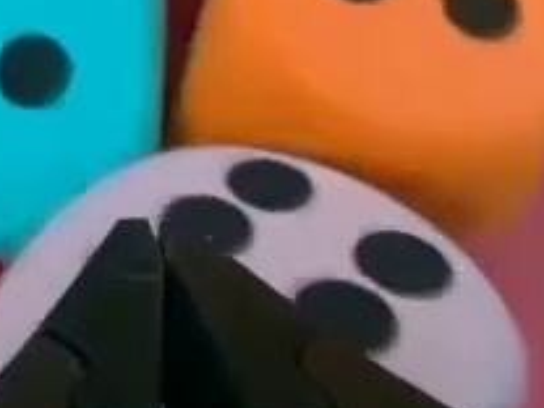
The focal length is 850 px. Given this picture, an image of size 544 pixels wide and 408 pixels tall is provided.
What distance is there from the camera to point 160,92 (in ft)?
0.48

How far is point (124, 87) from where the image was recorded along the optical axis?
0.468ft

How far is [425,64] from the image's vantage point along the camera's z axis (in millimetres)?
147

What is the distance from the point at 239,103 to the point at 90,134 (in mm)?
26

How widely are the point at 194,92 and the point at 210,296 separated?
0.07m

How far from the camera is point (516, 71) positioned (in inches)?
5.94

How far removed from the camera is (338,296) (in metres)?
0.13

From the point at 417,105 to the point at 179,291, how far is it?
7.1 cm

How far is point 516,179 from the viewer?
0.505 ft

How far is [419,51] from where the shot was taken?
14.7cm

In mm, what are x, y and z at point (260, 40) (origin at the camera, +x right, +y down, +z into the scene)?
(-2, -27, 142)

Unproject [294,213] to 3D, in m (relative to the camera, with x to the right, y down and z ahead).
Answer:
(0.003, 0.001, 0.134)

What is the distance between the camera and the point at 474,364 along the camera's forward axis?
0.13 m

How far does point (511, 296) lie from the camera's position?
0.27m

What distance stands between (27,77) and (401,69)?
62 mm

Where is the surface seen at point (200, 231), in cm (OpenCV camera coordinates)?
(-1.1, 0.4, 12.8)
